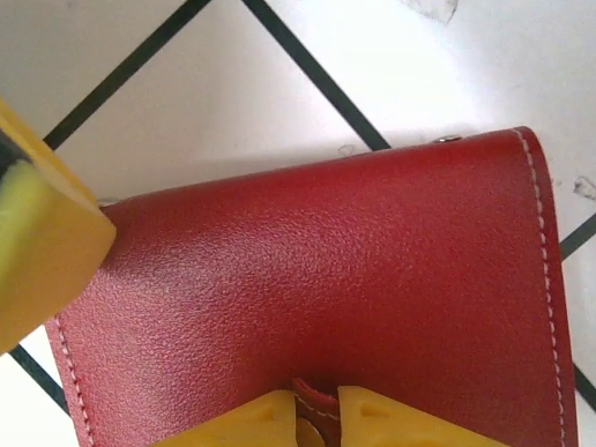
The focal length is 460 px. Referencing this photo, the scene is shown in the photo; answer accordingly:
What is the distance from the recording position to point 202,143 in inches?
4.26

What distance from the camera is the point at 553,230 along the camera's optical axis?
3.45 inches

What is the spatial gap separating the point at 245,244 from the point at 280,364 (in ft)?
0.083

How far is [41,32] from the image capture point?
108mm

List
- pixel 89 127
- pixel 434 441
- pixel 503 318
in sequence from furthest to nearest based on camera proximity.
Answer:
pixel 89 127
pixel 503 318
pixel 434 441

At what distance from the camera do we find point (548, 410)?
0.089m

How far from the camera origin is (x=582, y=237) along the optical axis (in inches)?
4.17

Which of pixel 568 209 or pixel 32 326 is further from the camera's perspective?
pixel 568 209

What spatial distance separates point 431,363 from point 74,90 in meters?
0.100

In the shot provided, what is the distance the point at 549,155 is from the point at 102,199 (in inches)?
4.17

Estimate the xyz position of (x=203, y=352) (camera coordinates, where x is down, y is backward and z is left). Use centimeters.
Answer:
(2.6, -9.2, 1.9)

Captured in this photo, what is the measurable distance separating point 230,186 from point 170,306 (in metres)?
0.027

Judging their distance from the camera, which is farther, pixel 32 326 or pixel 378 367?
pixel 378 367

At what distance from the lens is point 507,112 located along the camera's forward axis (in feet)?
0.345

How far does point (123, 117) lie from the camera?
0.357 feet

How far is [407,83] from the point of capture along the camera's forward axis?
10.6cm

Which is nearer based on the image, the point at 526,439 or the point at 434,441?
the point at 434,441

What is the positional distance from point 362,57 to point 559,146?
1.98 inches

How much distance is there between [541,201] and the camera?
0.088 m

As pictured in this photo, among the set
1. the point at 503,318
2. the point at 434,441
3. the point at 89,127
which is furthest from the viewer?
the point at 89,127

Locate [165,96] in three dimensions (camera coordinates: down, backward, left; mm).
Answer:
(-29, -108, 31)

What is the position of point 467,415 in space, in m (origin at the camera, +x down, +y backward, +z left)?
(0.039, -0.090, -0.034)

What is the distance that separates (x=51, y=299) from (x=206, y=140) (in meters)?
0.051
